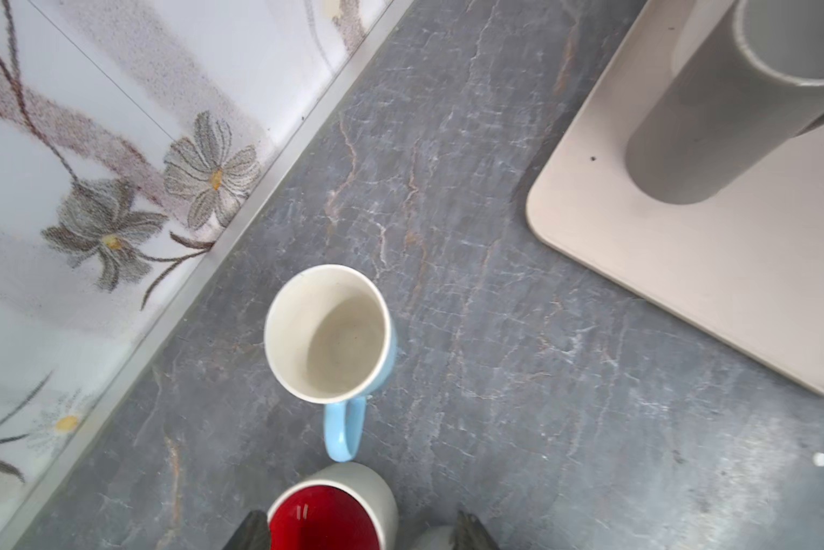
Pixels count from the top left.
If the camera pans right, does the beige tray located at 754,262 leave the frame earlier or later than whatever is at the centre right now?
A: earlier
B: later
B

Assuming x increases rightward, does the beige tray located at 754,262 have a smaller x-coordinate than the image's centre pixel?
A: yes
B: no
B

